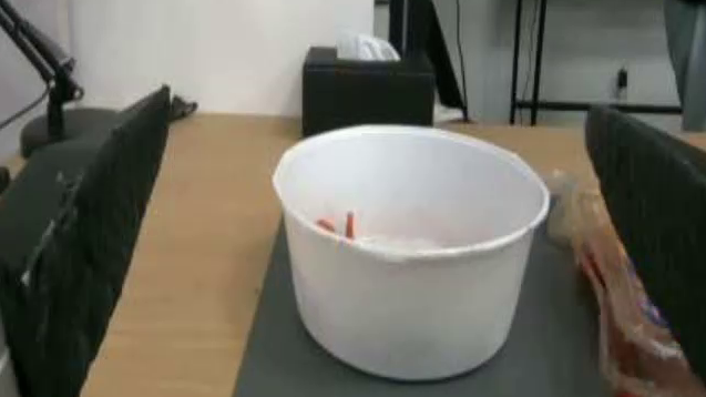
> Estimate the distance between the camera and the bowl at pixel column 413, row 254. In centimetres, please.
Approximately 36.5 cm
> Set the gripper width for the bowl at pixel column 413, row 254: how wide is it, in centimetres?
Approximately 19.1 cm
